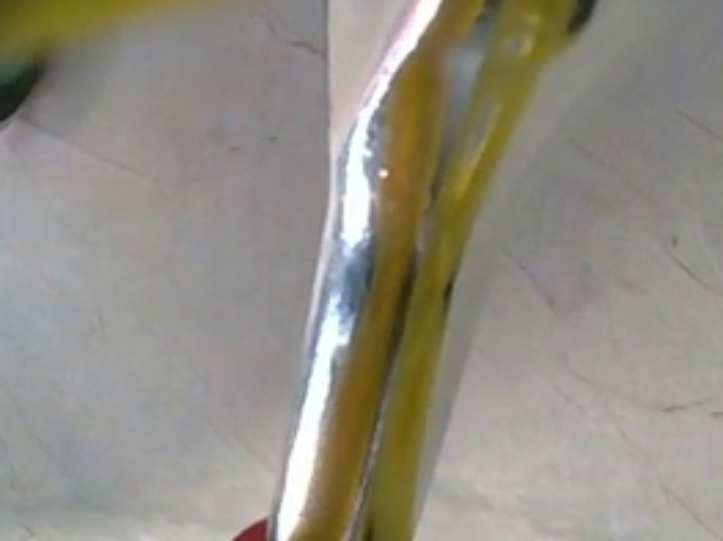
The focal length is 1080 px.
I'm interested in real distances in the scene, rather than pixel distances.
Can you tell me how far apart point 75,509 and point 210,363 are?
65 millimetres

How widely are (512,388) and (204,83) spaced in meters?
0.104

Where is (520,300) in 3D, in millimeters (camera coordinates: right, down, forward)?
(30, 6, 211)

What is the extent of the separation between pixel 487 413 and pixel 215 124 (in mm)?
94

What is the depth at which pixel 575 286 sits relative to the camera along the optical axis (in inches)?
8.05

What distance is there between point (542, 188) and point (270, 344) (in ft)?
0.245

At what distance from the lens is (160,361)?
266mm

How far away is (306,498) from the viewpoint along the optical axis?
8.0 centimetres

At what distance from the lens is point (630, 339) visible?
0.199 meters

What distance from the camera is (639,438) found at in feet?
0.652

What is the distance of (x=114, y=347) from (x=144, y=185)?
43mm

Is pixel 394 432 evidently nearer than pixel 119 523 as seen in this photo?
Yes

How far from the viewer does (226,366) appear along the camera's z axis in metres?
0.254

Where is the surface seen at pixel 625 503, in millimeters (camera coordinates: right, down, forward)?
(47, 42, 200)

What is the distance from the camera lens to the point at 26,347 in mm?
296

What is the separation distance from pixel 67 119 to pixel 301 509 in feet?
0.735

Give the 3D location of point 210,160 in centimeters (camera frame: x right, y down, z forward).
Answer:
(-3.6, -2.6, 25.5)

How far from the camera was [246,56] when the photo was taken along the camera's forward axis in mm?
248

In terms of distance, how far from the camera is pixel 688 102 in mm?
191
